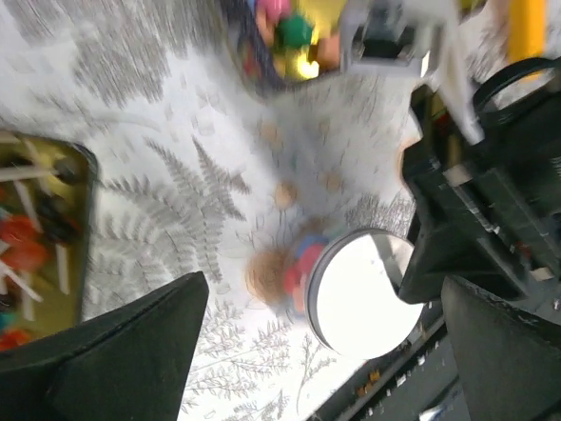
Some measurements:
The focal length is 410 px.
<question>What side-to-side motion aligns the claw with the round metal lid @ (362,321)? Answer in a sentence.</question>
<answer>Measured sideways from the fingers, the position of the round metal lid @ (362,321) is 2.4 cm right.</answer>
<question>Please tell me the depth of the round metal lid @ (362,321) as seen from the camera. Answer in a sentence.</question>
<answer>Measured from the camera, the round metal lid @ (362,321) is 25.4 cm away.</answer>
